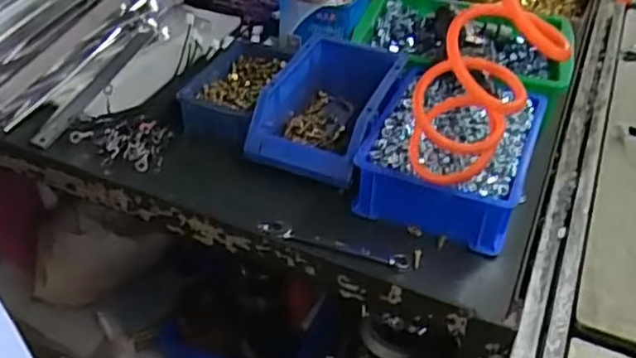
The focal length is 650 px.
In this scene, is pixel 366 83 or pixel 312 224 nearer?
pixel 312 224

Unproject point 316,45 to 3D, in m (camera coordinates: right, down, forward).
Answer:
(-0.001, -0.147, 0.718)

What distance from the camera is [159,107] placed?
705 mm

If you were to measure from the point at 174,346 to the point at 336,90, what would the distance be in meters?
0.449

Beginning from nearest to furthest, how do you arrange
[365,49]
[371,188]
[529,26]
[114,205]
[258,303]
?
[529,26]
[371,188]
[114,205]
[365,49]
[258,303]

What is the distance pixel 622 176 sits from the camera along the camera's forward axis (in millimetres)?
704

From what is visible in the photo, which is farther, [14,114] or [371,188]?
[14,114]

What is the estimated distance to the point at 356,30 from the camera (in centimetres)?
74.5

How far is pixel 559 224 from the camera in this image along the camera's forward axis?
65.2 centimetres

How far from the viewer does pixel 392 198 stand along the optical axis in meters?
0.589

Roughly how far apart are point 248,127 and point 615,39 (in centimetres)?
61.8

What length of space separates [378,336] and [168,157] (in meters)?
0.432

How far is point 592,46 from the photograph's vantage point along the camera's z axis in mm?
906

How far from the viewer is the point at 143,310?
3.116 ft

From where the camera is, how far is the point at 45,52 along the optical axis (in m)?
0.783

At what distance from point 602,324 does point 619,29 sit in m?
0.602

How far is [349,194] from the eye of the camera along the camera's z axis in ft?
2.022

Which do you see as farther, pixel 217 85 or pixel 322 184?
pixel 217 85

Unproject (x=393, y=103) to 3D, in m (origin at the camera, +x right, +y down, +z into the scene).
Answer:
(0.075, -0.075, 0.643)

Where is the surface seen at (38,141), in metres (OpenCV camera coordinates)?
(-0.289, -0.039, 0.674)

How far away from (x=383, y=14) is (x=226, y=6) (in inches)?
10.88

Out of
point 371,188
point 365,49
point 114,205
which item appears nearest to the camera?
point 371,188

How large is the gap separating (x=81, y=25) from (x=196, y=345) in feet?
1.499
